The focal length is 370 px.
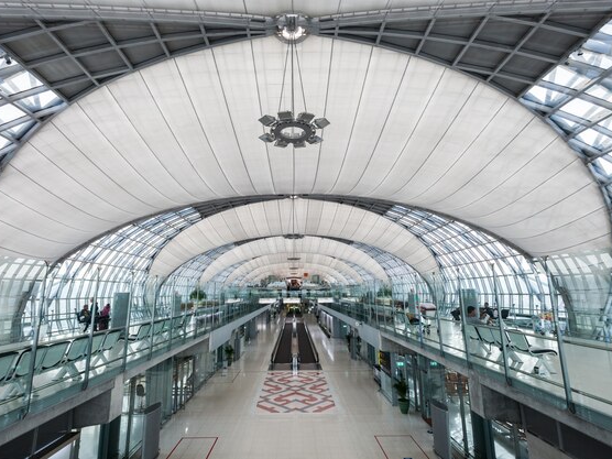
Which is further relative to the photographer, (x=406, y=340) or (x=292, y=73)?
(x=292, y=73)

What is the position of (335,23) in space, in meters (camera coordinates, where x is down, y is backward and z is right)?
(-8.01, -14.45, 1.12)

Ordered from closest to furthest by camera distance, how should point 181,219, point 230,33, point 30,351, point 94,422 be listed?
point 30,351
point 94,422
point 230,33
point 181,219

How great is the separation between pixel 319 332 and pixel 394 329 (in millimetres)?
45564

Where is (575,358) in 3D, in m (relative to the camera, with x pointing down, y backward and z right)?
(1.87, -5.49, 3.90)

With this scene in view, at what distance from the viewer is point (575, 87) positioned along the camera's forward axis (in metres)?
17.3

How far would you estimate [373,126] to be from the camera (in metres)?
22.1

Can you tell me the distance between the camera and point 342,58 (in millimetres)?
17335

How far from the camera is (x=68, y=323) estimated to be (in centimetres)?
960

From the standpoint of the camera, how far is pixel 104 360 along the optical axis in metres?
8.57

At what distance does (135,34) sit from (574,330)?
1780 centimetres

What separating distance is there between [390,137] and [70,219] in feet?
82.9

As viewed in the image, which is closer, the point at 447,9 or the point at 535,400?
the point at 535,400

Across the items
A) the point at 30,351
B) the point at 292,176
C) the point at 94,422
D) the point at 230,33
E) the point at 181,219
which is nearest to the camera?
the point at 30,351

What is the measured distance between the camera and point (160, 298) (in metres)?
12.5

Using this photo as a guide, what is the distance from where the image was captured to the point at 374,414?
18.5m

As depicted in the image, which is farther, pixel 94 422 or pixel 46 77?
pixel 46 77

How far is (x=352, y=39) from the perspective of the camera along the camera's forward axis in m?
16.2

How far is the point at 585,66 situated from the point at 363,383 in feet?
69.0

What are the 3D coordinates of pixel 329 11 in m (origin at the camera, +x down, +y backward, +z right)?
(-8.27, -14.08, 0.89)

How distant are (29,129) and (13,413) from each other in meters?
19.0

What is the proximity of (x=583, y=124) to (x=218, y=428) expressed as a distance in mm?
23213

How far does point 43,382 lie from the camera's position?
6.35 metres
